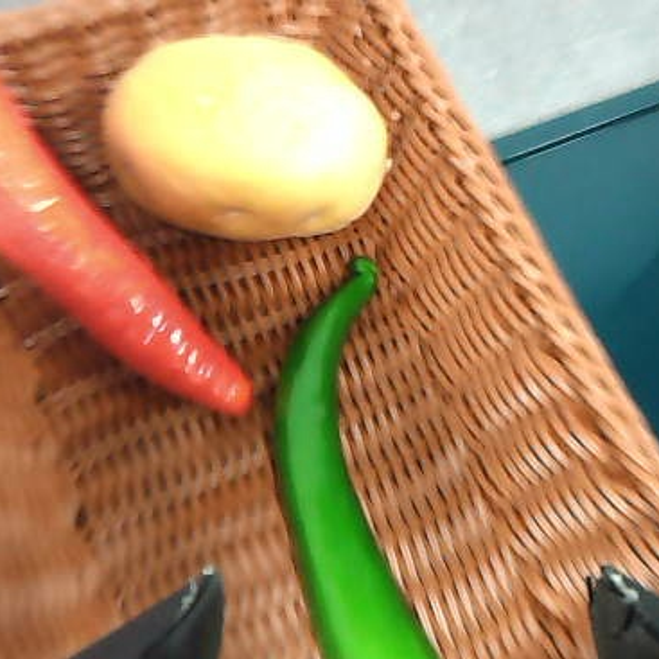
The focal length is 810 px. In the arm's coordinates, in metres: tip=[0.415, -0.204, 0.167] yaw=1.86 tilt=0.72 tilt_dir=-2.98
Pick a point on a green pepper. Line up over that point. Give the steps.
Green pepper: pixel (345, 559)
Going straight down, the gripper lands at: (371, 655)
Offset right in the picture ≈ -0.008 m
Offset up in the picture ≈ 0.026 m
Picture right, in the arm's axes = (cos(yaw), sin(yaw)) = (cos(1.86), sin(1.86)) = (-0.285, 0.958)
Picture up, in the arm's axes = (-sin(yaw), cos(yaw)) = (-0.958, -0.285)
Move = offset right × picture right + offset up × picture up = -0.008 × (-0.285, 0.958) + 0.026 × (-0.958, -0.285) = (-0.023, -0.015) m
Target = tip + move = (0.415, -0.204) + (-0.023, -0.015) = (0.392, -0.219) m
Distance to move = √((-0.023)² + (-0.015)²) = 0.027 m
Already lined up (within 0.02 m)? 0.027 ≥ 0.02, so no
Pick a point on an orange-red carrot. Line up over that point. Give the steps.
Orange-red carrot: pixel (40, 216)
Going straight down, the gripper lands at: (371, 655)
Offset right in the picture ≈ -0.098 m
Offset up in the picture ≈ 0.119 m
Picture right, in the arm's axes = (cos(yaw), sin(yaw)) = (cos(1.86), sin(1.86)) = (-0.285, 0.958)
Picture up, in the arm's axes = (-sin(yaw), cos(yaw)) = (-0.958, -0.285)
Move = offset right × picture right + offset up × picture up = -0.098 × (-0.285, 0.958) + 0.119 × (-0.958, -0.285) = (-0.086, -0.128) m
Target = tip + move = (0.415, -0.204) + (-0.086, -0.128) = (0.329, -0.332) m
Distance to move = √((-0.086)² + (-0.128)²) = 0.154 m
Already lined up (within 0.02 m)? 0.154 ≥ 0.02, so no
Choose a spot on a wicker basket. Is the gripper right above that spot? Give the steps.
Wicker basket: pixel (541, 413)
Going straight down, the gripper lands at: (371, 655)
Offset right in the picture ≈ 0.052 m
Offset up in the picture ≈ 0.074 m
Picture right, in the arm's axes = (cos(yaw), sin(yaw)) = (cos(1.86), sin(1.86)) = (-0.285, 0.958)
Picture up, in the arm's axes = (-sin(yaw), cos(yaw)) = (-0.958, -0.285)
Move = offset right × picture right + offset up × picture up = 0.052 × (-0.285, 0.958) + 0.074 × (-0.958, -0.285) = (-0.086, 0.029) m
Target = tip + move = (0.415, -0.204) + (-0.086, 0.029) = (0.329, -0.175) m
Distance to move = √((-0.086)² + 0.029²) = 0.091 m
Lined up (within 0.02 m)? 0.091 ≥ 0.02, so no
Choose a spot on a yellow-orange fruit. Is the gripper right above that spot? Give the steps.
Yellow-orange fruit: pixel (248, 135)
Going straight down, the gripper lands at: (371, 655)
Offset right in the picture ≈ -0.041 m
Offset up in the picture ≈ 0.149 m
Picture right, in the arm's axes = (cos(yaw), sin(yaw)) = (cos(1.86), sin(1.86)) = (-0.285, 0.958)
Picture up, in the arm's axes = (-sin(yaw), cos(yaw)) = (-0.958, -0.285)
Move = offset right × picture right + offset up × picture up = -0.041 × (-0.285, 0.958) + 0.149 × (-0.958, -0.285) = (-0.131, -0.082) m
Target = tip + move = (0.415, -0.204) + (-0.131, -0.082) = (0.284, -0.286) m
Distance to move = √((-0.131)² + (-0.082)²) = 0.155 m
Lined up (within 0.02 m)? 0.155 ≥ 0.02, so no
